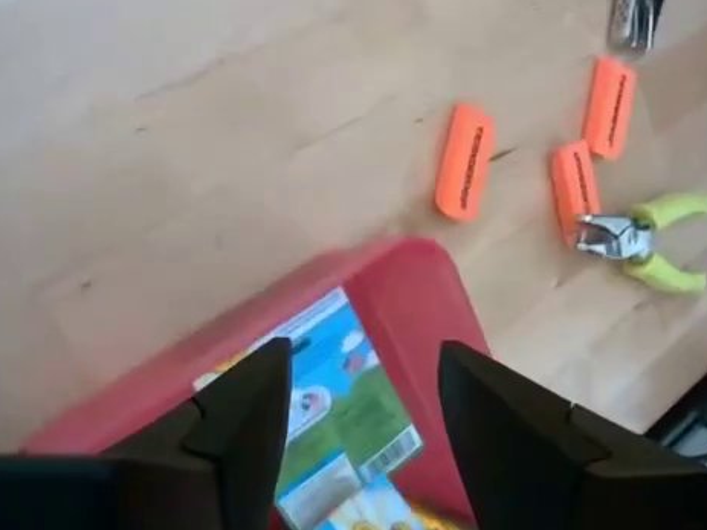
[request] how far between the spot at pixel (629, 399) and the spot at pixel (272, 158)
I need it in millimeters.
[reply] 302 mm
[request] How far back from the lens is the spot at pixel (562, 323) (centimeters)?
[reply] 31.7 cm
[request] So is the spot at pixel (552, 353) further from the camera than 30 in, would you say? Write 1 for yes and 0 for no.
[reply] 0
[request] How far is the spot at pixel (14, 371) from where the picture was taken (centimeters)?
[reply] 18.2 cm
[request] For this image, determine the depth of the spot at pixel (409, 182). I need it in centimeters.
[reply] 25.6 cm
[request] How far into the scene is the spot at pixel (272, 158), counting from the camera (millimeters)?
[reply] 221 mm
